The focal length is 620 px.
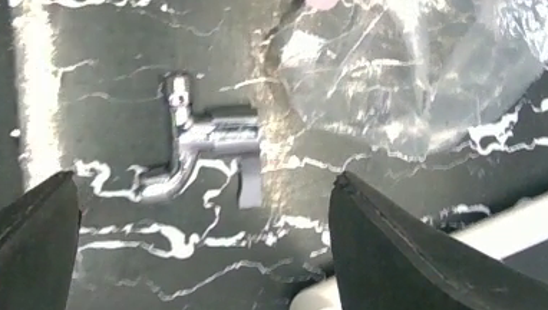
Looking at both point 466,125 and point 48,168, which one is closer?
point 48,168

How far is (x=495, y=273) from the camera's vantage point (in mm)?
91

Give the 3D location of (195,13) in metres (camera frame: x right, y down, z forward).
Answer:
(-0.050, -0.090, 0.387)

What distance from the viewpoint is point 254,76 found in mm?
401

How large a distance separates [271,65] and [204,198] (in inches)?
3.84

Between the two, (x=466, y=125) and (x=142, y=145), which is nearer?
(x=142, y=145)

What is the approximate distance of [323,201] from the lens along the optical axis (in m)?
0.424

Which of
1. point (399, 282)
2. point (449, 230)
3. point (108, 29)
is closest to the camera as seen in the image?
point (399, 282)

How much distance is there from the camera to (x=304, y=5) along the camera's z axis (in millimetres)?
394

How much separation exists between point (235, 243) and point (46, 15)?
0.192 m

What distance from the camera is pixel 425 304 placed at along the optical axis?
87 millimetres

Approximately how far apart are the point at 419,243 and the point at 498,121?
14.12 inches

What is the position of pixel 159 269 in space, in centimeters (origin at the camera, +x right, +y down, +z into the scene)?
(-7.6, 7.5, 41.3)

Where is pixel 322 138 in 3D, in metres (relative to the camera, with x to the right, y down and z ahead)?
(0.030, -0.012, 0.418)

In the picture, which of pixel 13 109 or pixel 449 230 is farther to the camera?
pixel 449 230

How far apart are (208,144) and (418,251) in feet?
0.969

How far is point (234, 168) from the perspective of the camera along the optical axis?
410 millimetres

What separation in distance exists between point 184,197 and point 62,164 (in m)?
0.081

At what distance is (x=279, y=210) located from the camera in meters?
0.419

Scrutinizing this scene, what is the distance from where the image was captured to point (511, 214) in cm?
42.5

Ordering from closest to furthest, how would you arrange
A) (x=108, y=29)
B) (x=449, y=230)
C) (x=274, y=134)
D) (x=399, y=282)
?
(x=399, y=282) → (x=108, y=29) → (x=274, y=134) → (x=449, y=230)

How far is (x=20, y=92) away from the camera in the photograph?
377 millimetres

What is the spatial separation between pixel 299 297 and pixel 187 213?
9.0cm
